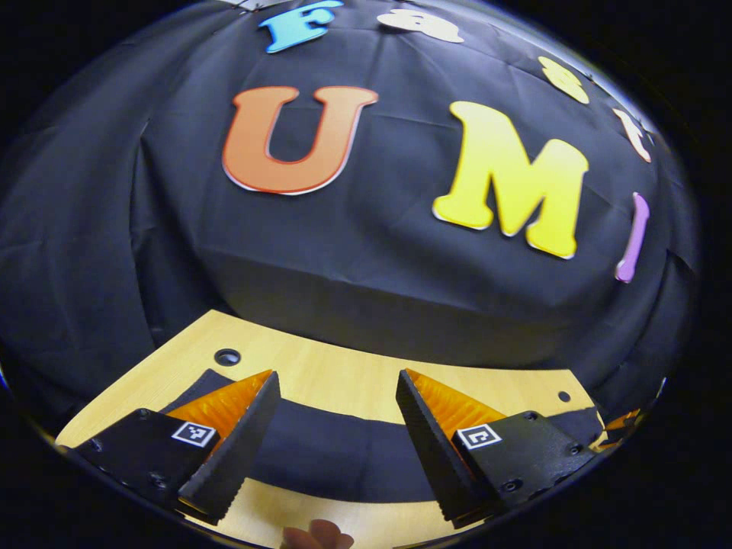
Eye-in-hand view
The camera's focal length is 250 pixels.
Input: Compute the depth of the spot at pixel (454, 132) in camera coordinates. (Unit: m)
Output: About 0.36 m.
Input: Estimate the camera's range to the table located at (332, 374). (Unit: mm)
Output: About 414 mm.
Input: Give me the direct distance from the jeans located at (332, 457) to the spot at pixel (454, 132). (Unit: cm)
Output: About 64 cm.
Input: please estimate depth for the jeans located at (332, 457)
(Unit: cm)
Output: About 26 cm.
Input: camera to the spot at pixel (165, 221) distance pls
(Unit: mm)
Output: About 420 mm.
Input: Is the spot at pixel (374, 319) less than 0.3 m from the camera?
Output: Nope.
